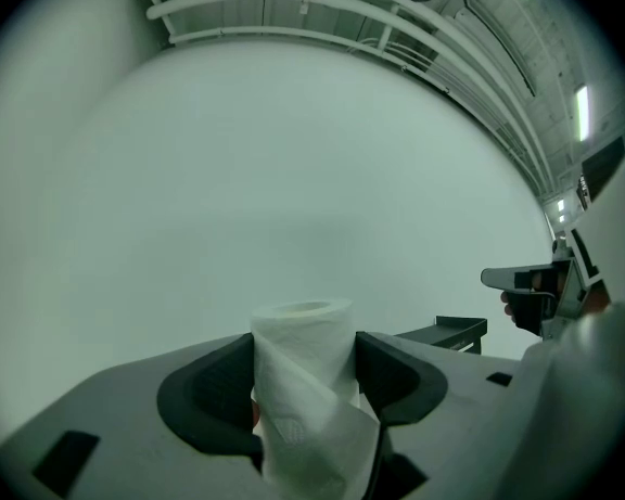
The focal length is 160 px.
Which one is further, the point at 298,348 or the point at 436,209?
the point at 436,209

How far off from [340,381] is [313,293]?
163 millimetres

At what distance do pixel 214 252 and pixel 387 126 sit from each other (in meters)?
0.546

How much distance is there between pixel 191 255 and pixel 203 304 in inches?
2.92

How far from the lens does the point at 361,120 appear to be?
0.373 metres

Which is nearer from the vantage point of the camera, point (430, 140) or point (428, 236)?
point (428, 236)

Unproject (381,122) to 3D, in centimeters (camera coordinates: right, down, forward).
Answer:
(20.4, -37.5, 39.5)

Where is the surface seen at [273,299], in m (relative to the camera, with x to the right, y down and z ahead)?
(-0.054, 0.070, 0.219)

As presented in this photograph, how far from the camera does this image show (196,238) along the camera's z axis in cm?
21.4

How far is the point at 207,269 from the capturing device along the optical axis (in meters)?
0.207

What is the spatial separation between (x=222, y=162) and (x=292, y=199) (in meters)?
0.150

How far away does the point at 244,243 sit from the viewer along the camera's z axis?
0.749 feet

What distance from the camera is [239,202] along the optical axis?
242 mm

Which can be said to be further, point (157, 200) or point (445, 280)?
point (445, 280)

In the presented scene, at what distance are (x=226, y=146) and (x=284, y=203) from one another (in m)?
0.174

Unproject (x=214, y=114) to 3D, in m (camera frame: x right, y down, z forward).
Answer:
(-0.226, -0.323, 0.285)

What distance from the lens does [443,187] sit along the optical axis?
0.375 meters

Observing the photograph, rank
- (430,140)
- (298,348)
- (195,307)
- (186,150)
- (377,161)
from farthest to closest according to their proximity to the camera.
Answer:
(430,140)
(377,161)
(186,150)
(195,307)
(298,348)

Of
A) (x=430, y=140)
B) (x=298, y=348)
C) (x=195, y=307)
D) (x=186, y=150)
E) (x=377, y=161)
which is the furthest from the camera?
(x=430, y=140)

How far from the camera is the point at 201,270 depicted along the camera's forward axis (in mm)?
205

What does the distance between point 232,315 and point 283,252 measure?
11.5 cm

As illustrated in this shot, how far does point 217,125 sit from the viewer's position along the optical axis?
0.277 m

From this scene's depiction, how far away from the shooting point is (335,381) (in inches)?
2.75
